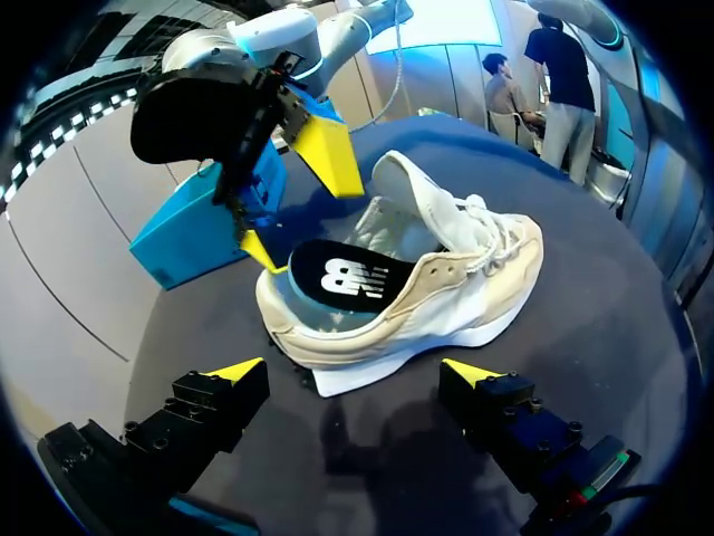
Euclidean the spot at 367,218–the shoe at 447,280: 3.3 in
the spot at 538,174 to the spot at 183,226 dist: 27.0 in
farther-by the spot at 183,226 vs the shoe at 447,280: 7.0 in
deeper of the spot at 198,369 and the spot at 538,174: the spot at 538,174
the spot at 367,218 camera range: 7.4 in
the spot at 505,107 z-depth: 47.9 in
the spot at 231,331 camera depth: 11.2 in
